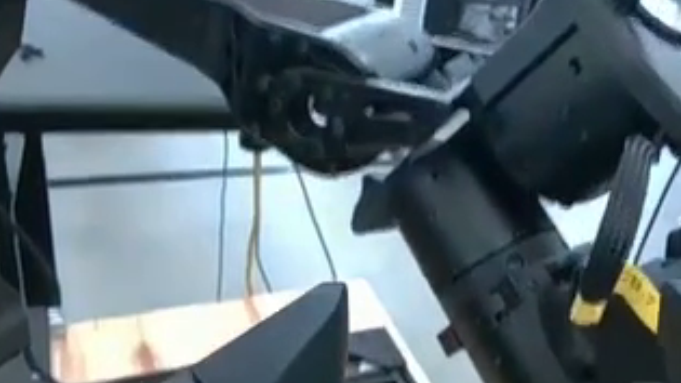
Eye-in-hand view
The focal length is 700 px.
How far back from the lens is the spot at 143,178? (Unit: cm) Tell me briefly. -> From the viewpoint of this photo, the spot at 143,178 is 278.8 centimeters away.
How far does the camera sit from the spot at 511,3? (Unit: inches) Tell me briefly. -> In camera coordinates, the spot at 511,3 has a depth of 194.1 inches.
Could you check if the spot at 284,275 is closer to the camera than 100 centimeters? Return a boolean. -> False
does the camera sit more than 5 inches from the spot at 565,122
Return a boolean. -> True
